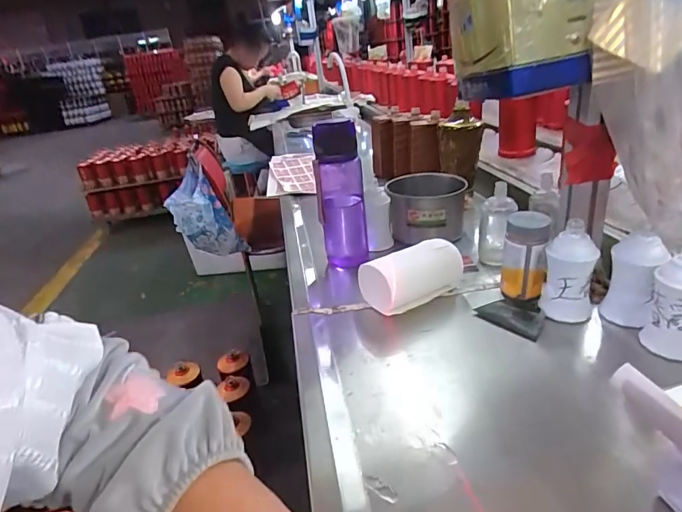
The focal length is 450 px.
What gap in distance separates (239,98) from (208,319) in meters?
1.462

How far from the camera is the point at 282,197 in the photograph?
1110 millimetres

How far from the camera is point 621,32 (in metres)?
0.428

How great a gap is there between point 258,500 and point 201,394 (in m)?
0.082

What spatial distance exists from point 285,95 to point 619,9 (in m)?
2.551

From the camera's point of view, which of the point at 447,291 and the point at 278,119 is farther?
the point at 278,119

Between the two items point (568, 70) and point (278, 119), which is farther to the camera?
point (278, 119)

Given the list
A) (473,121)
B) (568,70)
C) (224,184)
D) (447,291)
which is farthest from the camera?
(224,184)

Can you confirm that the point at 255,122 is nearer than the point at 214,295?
No

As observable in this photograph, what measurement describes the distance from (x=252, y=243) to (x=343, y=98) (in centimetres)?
148.1

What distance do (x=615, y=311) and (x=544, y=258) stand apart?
0.099m

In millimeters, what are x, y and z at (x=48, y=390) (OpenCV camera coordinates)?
(-166, 76, 253)

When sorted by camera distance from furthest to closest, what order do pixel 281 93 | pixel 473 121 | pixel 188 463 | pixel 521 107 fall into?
pixel 281 93, pixel 521 107, pixel 473 121, pixel 188 463

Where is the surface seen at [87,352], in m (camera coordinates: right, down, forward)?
(-0.164, 0.062, 0.289)

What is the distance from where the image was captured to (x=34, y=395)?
0.809 ft

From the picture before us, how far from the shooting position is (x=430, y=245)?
622 millimetres

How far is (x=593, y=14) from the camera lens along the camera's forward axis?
1.395 ft

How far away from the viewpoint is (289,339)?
5.859ft

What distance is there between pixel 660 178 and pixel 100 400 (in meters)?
0.504

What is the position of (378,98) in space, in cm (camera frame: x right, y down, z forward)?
(19.2, -82.0, 232.1)

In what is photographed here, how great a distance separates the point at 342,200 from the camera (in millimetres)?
701

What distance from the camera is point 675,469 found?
0.318 m

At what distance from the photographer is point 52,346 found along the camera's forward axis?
277 millimetres
